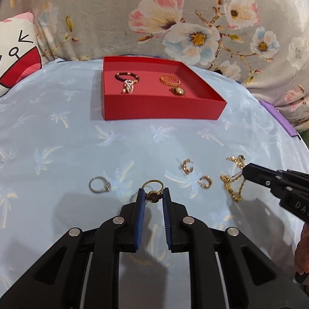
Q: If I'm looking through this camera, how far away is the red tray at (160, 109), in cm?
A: 23.8 cm
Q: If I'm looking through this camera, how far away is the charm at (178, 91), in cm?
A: 32.0 cm
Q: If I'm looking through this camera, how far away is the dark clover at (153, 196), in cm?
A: 12.7 cm
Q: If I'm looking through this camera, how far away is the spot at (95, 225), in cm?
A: 12.0 cm
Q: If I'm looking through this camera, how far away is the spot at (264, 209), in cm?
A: 16.6 cm
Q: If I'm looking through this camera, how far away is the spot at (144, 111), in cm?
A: 23.3 cm
